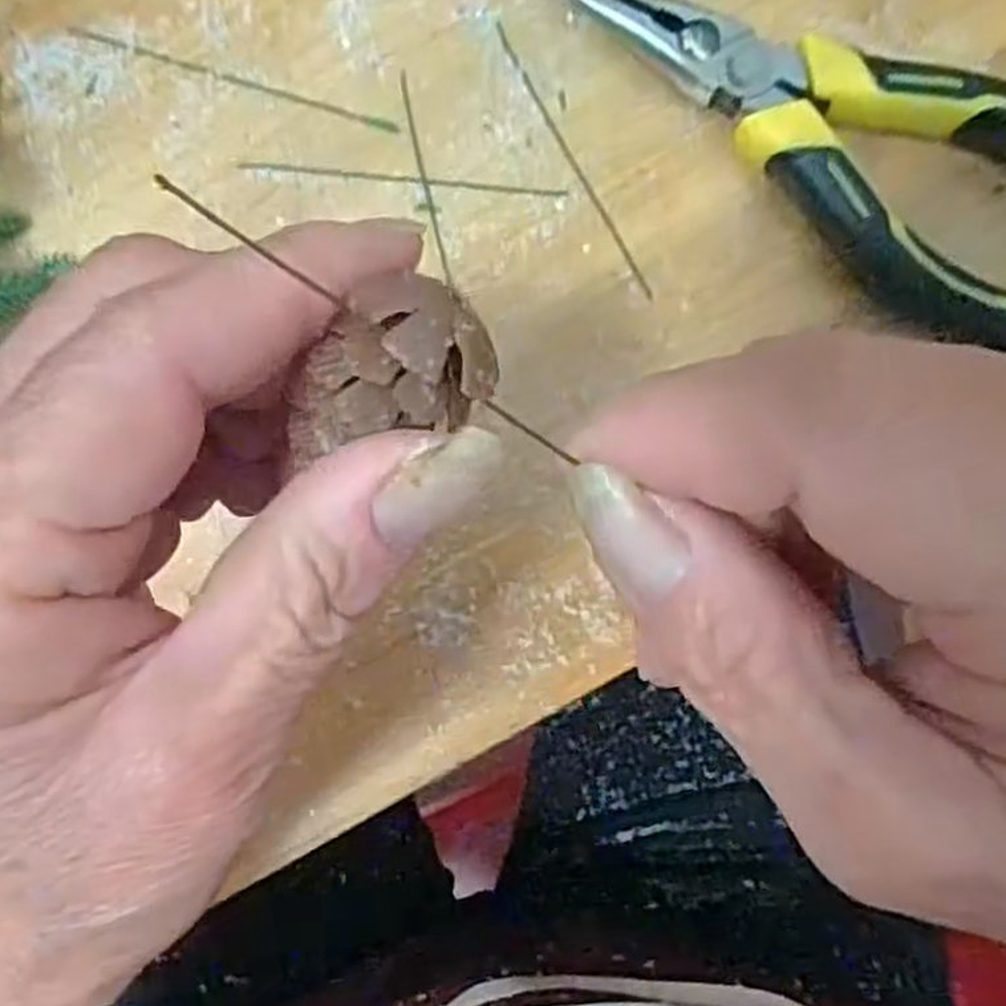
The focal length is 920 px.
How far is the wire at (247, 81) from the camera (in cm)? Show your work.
Edge pixels: (68, 29), (399, 129)
Physical size ~ 9.8 cm
Apparent size = sqrt((399 - 68)**2 + (129 - 29)**2) = 346 px
Distance = focal length * physical size / apparent size = 920 * 9.8 / 346 = 26.1 cm
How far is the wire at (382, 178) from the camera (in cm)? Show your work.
Edge pixels: (237, 164), (570, 195)
Physical size ~ 9.2 cm
Apparent size = sqrt((570 - 237)**2 + (195 - 164)**2) = 334 px
Distance = focal length * physical size / apparent size = 920 * 9.2 / 334 = 25.3 cm
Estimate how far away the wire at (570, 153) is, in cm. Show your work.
Edge pixels: (494, 22), (652, 299)
Physical size ~ 8.7 cm
Apparent size = sqrt((652 - 494)**2 + (299 - 22)**2) = 319 px
Distance = focal length * physical size / apparent size = 920 * 8.7 / 319 = 25.1 cm
